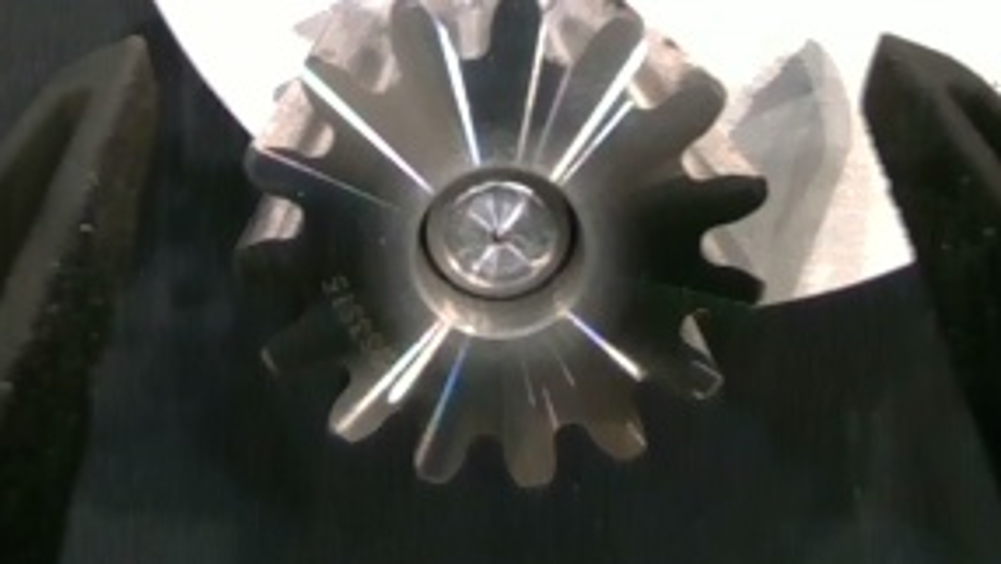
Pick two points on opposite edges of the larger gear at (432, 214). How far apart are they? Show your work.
Real size ≈ 4.2 cm
Edge pixels: (263, 203), (706, 233)
Size in pixels = sqrt((706 - 263)^2 + (233 - 203)^2) = 444 px
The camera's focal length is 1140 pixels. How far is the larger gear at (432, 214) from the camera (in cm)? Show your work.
Depth = focal length * real size / size in pixels = 1140 * 4.2 / 444 = 10.8 cm
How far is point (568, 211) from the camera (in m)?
0.106
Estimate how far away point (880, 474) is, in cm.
15.2
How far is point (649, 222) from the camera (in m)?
0.106
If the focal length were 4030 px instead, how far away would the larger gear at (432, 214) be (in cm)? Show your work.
Depth = focal length * real size / size in pixels = 4030 * 4.2 / 444 = 38.1 cm
